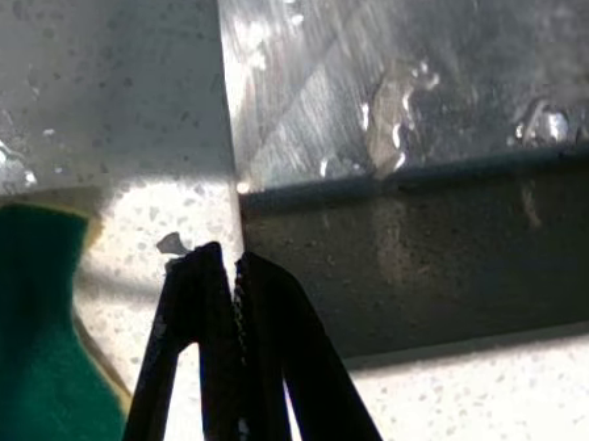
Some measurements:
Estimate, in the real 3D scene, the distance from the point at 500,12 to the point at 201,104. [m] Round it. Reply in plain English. Straight-line distance, the point at 500,12 to the point at 201,104: 0.29 meters.
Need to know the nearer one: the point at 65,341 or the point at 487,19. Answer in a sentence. The nearer to the camera, of the point at 65,341 and the point at 487,19, is the point at 65,341.
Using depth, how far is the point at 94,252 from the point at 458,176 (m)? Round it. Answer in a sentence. The distance from the point at 94,252 to the point at 458,176 is 0.31 meters.
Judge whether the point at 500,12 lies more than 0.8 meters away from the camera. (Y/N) N
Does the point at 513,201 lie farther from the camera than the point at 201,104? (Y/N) Y
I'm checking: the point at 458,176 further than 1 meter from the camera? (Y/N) N
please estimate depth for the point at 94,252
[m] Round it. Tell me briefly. The point at 94,252 is at a depth of 0.29 meters.
